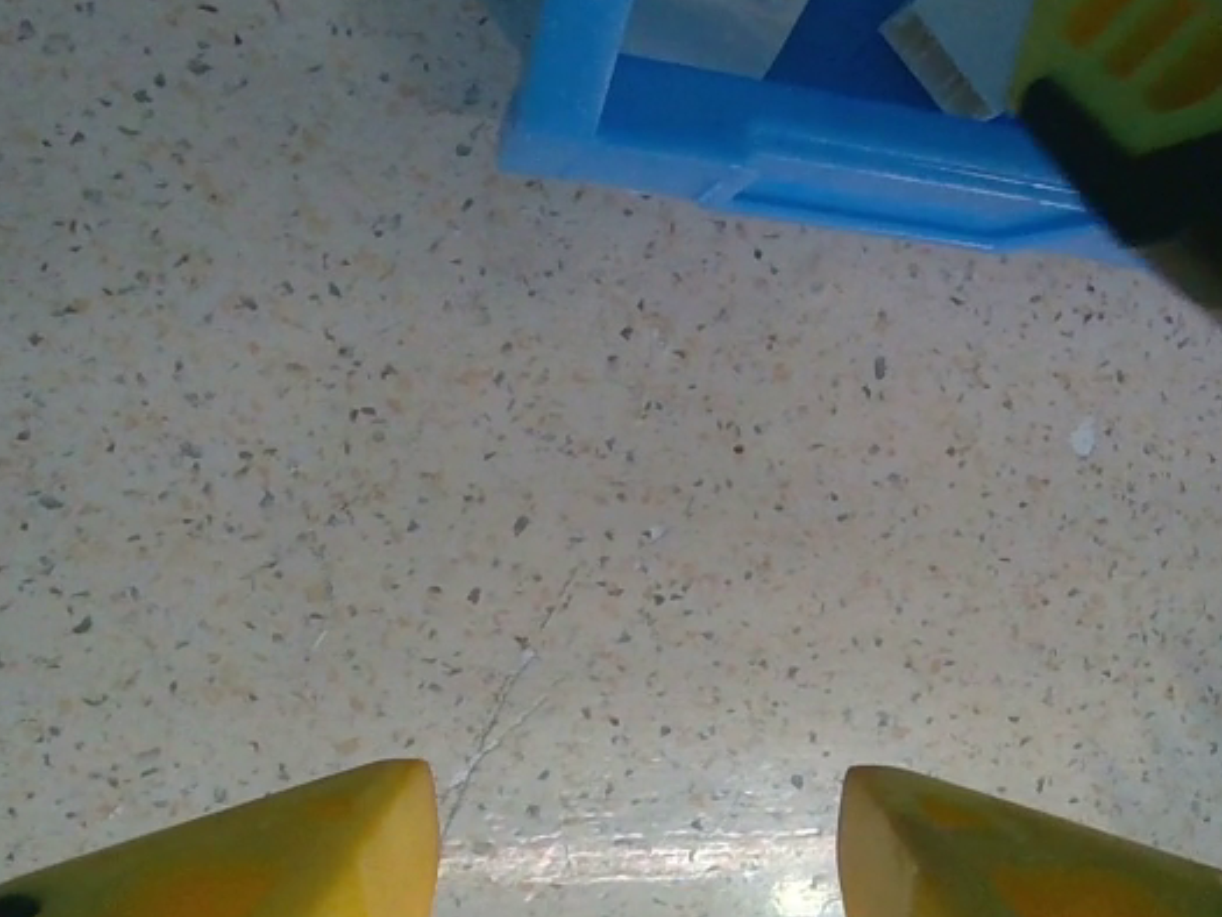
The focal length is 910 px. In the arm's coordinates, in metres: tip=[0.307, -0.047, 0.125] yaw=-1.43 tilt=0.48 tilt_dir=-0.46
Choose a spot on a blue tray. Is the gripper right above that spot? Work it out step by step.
Blue tray: pixel (813, 157)
Going straight down, the gripper lands at: (496, 593)
Gap right in the image ≈ 0.047 m
Gap up in the image ≈ 0.084 m
Image right, in the arm's axes = (cos(yaw), sin(yaw)) = (cos(-1.43), sin(-1.43)) = (0.140, -0.990)
Image up, in the arm's axes = (-sin(yaw), cos(yaw)) = (0.990, 0.140)
Move = gap right × image right + gap up × image up = 0.047 × (0.140, -0.990) + 0.084 × (0.990, 0.140) = (0.090, -0.035) m
Goal = tip + move = (0.307, -0.047) + (0.090, -0.035) = (0.397, -0.082) m
Length of the move = √(0.090² + (-0.035)²) = 0.097 m
Lined up (within 0.02 m)? 0.097 ≥ 0.02, so no
